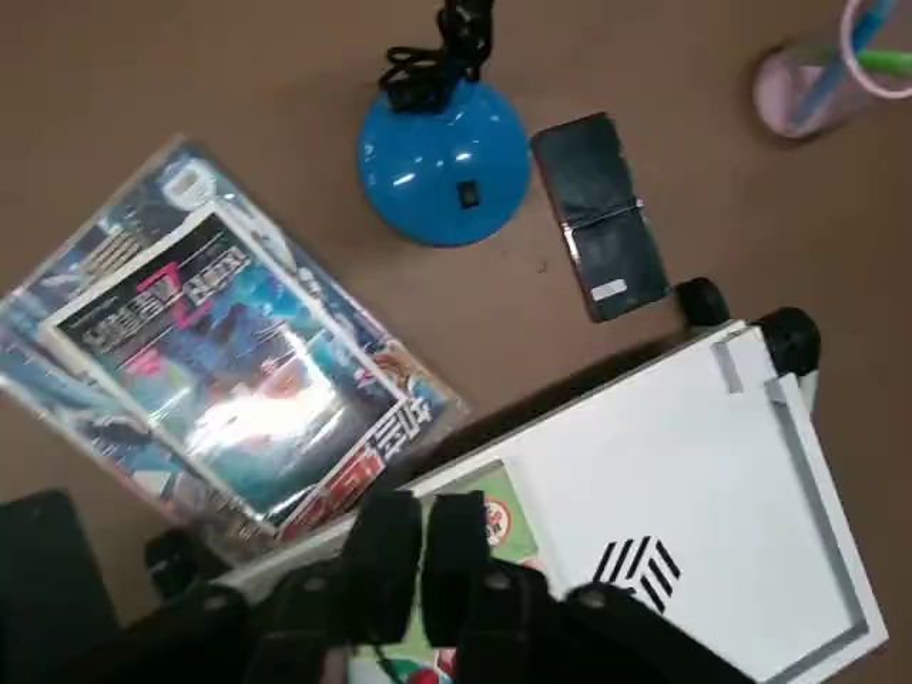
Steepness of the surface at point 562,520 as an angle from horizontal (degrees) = 1 deg
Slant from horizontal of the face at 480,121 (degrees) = 9 deg
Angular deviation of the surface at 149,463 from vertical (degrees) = 90 deg
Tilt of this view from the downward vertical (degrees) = 11 deg
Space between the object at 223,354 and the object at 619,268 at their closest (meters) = 0.171 metres
